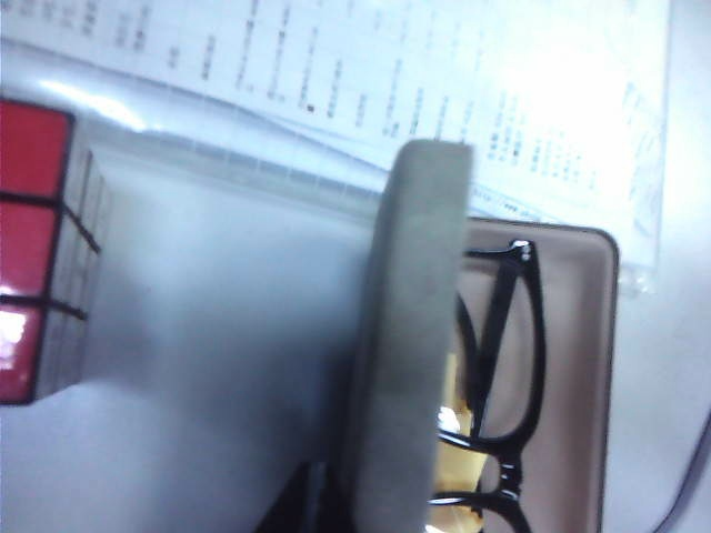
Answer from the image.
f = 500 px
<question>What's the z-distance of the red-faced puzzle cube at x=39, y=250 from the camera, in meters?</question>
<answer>Its depth is about 0.097 m.</answer>
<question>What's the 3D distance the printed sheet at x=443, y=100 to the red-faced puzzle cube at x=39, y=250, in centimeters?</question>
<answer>My estimate is 14.4 cm.</answer>
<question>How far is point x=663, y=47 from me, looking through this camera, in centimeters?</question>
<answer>It's about 24.2 cm away.</answer>
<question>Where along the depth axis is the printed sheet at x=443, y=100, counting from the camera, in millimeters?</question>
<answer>Its depth is about 191 mm.</answer>
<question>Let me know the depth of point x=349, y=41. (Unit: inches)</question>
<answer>The depth is 7.0 in.</answer>
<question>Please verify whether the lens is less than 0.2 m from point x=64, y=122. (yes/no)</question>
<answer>yes</answer>
